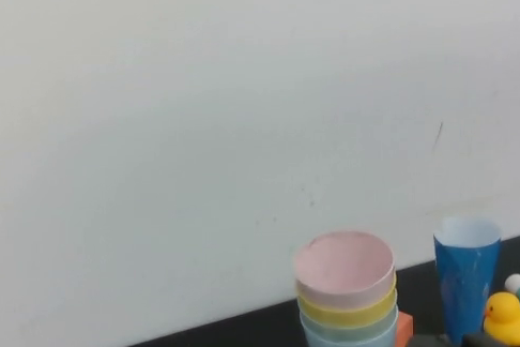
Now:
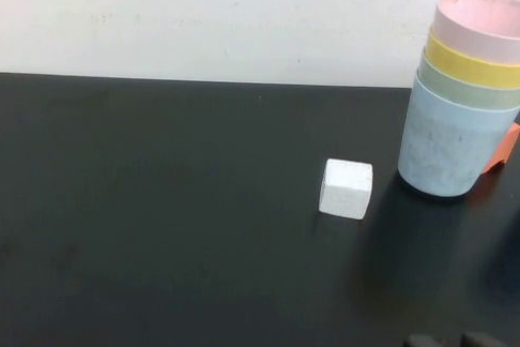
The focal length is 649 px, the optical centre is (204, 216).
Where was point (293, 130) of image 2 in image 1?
out of view
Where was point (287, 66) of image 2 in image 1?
[202, 308]
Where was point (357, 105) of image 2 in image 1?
[273, 326]
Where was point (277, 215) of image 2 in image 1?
out of view
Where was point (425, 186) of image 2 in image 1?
out of view
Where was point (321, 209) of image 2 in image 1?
out of view
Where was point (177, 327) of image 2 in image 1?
out of view
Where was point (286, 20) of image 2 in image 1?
[189, 274]
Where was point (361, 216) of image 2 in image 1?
out of view
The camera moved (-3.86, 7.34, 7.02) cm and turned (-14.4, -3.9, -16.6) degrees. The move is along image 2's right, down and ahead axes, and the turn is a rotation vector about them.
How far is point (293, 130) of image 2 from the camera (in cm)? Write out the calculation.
In image 1: out of view, so can't triangulate
Depth ≈ 57.9 cm
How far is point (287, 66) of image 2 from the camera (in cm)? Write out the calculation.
In image 1: (202, 308)
Lens distortion: small
Without the rotation = (202, 308) rotated by (14.4, 3.9, 16.6) degrees = (243, 148)
Shift in y = 148 − 66 = 82 px
Pixels from centre = 148 − 216 = -68 px
Depth = (focal length × move down − pixels from centre × move ahead) ÷ shift = (649 × 7.34 − (-68) × 7.02) ÷ 82 = (4763.66 − (-477.36)) ÷ 82 = 5241.02 ÷ 82 = 63.9 cm
